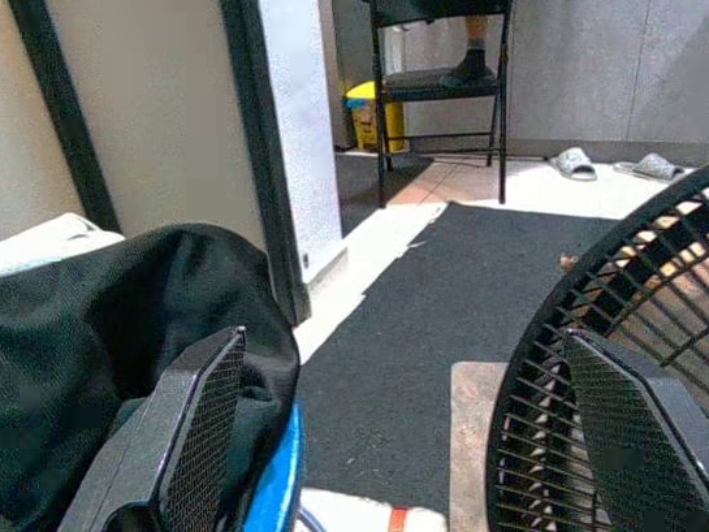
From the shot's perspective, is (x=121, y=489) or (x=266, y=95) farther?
(x=266, y=95)

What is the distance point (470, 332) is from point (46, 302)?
0.942 m

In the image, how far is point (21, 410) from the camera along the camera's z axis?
0.169m

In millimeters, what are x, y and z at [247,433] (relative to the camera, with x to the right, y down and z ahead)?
(-36, 56, 175)

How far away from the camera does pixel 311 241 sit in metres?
1.151

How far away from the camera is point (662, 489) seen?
0.075m

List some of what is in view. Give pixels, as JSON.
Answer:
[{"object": "folding chair", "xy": [437, 48]}]

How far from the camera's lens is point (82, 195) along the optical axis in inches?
33.37

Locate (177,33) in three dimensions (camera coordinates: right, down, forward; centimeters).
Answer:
(-28.5, -37.5, 85.4)

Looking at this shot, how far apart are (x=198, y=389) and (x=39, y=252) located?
0.640 ft

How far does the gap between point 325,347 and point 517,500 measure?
2.718 feet

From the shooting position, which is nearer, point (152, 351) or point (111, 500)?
point (111, 500)

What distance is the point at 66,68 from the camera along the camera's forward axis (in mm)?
811

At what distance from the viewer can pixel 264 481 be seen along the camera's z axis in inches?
6.90

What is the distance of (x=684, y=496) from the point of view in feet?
0.229

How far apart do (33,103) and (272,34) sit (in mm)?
406

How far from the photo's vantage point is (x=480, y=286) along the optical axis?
119.8cm

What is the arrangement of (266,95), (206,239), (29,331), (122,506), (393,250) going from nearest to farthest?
(122,506), (29,331), (206,239), (266,95), (393,250)
